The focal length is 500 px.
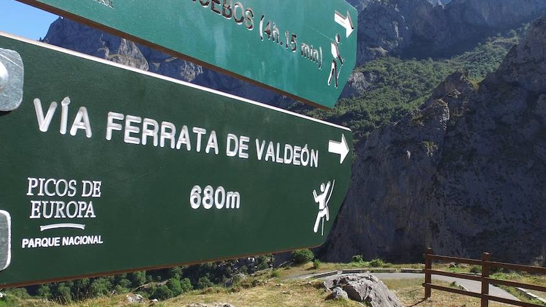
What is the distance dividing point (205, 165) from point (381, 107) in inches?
3132

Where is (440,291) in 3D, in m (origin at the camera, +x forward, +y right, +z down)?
(13.70, 4.71, 3.87)

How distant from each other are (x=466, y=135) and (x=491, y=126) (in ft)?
11.0

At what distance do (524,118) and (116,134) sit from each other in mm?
62392

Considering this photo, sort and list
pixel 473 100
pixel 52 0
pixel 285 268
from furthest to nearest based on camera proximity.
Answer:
pixel 473 100 > pixel 285 268 > pixel 52 0

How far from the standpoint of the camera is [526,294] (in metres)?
13.2

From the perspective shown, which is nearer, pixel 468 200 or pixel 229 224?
pixel 229 224

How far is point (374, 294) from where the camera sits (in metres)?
10.3

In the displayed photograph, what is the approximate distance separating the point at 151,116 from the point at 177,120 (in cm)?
10

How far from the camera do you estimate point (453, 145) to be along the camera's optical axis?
55.2 meters

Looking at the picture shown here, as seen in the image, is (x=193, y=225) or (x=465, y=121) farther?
(x=465, y=121)

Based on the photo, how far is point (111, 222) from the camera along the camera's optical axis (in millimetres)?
1343

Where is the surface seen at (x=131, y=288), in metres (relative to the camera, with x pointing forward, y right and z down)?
(41.33, -11.69, 11.18)

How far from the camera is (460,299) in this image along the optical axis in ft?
41.2

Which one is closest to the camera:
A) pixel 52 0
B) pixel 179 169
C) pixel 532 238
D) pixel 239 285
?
pixel 52 0

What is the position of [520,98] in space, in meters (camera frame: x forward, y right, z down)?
(56.97, 29.01, -6.40)

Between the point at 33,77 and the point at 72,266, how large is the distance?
47 centimetres

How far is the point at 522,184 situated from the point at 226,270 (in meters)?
32.6

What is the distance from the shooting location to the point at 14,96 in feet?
3.70

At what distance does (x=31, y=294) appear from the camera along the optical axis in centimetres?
4287

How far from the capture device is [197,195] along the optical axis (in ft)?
5.31

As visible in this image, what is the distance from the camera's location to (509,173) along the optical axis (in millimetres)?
52584

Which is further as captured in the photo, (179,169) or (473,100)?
(473,100)
